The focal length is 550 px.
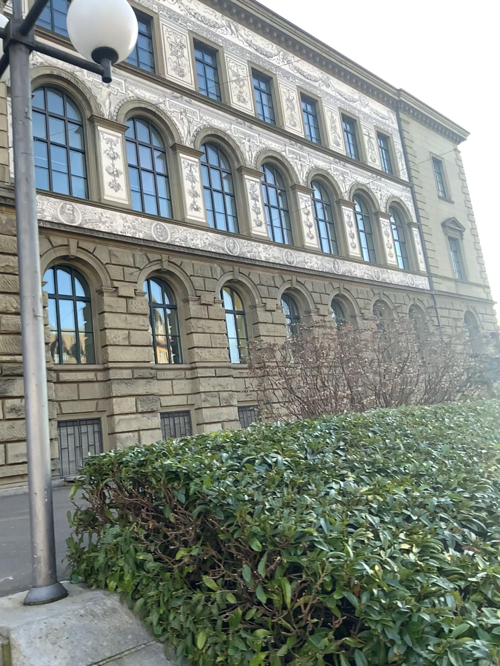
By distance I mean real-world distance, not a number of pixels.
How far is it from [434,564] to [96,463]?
192 centimetres

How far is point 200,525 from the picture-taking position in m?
2.39

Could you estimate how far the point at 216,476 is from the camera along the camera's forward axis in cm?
242

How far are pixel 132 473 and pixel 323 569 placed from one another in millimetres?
1208

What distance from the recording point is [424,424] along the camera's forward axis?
3.49 m

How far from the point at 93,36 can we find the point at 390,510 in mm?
3482

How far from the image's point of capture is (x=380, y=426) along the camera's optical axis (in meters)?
3.35

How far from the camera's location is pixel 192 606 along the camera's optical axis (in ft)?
7.46

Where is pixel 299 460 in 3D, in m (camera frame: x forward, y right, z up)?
(2.66, 0.24, -0.65)

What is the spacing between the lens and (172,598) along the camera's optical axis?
2375mm

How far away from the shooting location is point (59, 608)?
2.56 meters

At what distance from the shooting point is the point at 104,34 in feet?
12.3

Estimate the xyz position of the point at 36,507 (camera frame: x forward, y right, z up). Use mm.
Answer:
(2797, -1071, -916)

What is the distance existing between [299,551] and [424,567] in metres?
0.45

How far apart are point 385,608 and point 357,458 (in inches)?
40.4

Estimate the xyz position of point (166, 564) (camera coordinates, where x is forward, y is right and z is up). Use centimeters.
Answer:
(247, -37, -106)

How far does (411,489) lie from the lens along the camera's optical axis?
252 centimetres
